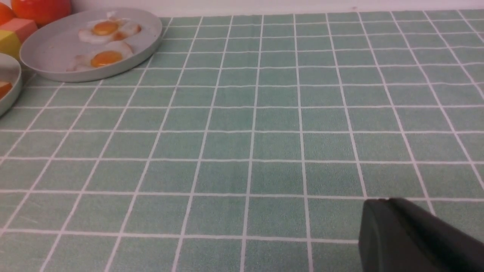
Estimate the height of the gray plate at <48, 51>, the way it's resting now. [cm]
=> 2.0
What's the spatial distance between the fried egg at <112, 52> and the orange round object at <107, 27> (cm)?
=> 8.6
